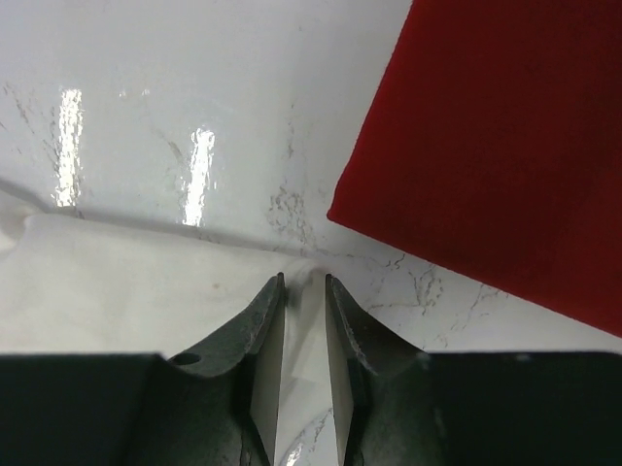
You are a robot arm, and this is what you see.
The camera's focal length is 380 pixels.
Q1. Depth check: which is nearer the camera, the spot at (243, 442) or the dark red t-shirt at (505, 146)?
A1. the spot at (243, 442)

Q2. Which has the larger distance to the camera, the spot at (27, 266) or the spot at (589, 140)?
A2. the spot at (27, 266)

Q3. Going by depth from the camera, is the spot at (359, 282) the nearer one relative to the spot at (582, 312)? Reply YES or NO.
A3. NO

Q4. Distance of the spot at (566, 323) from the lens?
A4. 0.154 meters

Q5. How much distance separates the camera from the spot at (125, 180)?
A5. 0.168 meters

